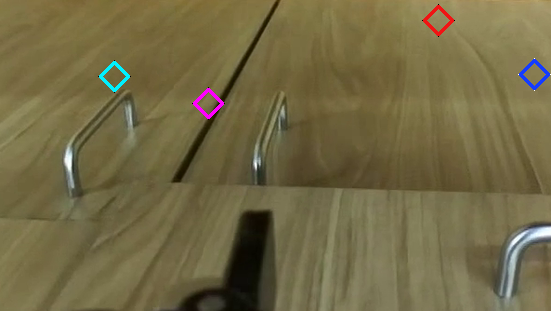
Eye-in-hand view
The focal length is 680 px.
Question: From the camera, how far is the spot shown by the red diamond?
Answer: 29.0 inches

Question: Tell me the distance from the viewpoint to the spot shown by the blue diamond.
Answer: 22.5 inches

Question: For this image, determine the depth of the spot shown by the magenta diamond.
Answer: 20.9 inches

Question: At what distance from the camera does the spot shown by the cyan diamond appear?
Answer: 23.1 inches

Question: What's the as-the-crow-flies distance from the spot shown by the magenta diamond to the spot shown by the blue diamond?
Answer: 11.0 inches

